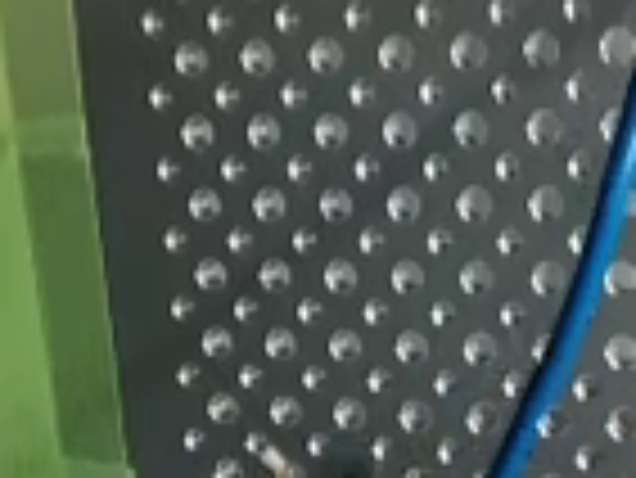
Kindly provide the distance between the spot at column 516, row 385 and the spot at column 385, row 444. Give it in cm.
4.4cm
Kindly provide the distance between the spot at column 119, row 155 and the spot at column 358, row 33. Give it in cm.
8.1cm
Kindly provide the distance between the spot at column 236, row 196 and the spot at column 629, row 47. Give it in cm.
11.8cm
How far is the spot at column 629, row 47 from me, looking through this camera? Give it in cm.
34.5cm
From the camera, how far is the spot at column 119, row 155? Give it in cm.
40.5cm
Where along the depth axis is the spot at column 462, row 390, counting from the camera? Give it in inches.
14.8in
